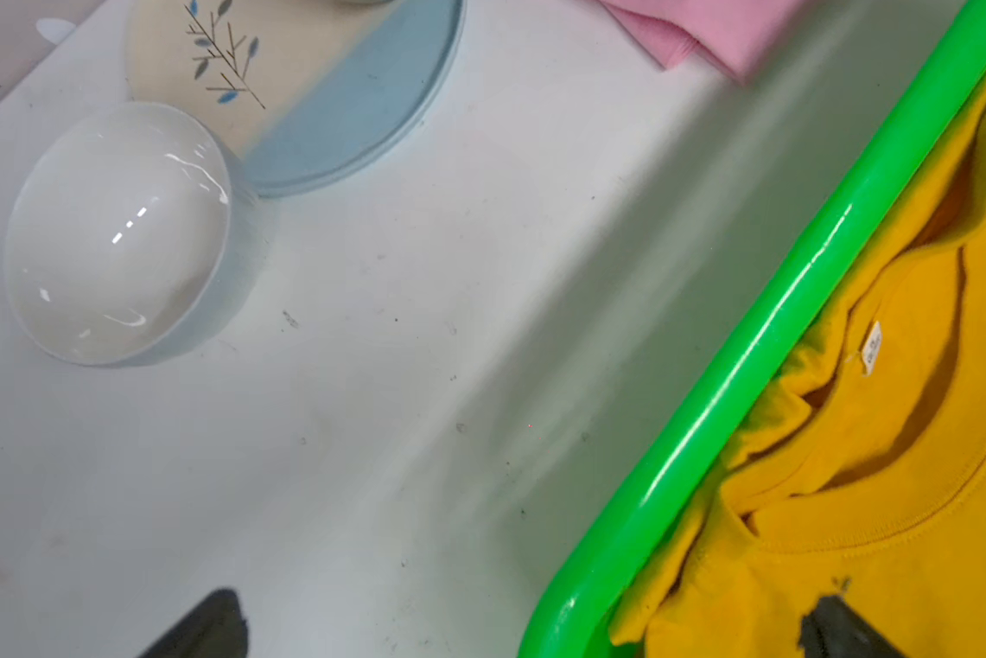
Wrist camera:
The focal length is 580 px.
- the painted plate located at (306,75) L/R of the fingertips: left
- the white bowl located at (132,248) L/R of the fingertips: left
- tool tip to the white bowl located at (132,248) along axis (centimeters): 23
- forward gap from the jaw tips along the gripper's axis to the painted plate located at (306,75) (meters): 0.29
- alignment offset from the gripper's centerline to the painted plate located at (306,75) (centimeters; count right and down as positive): [-13, -4]
